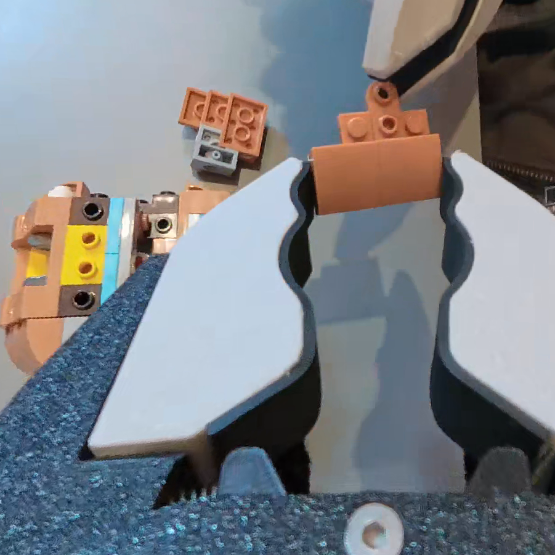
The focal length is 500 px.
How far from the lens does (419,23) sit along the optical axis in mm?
101

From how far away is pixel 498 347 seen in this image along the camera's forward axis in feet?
0.235

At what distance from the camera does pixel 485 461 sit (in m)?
0.060

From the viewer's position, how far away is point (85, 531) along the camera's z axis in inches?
2.53

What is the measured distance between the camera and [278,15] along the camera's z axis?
0.734 feet

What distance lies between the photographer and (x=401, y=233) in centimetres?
21.2

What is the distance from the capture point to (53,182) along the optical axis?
205 mm

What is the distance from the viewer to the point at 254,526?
0.057m
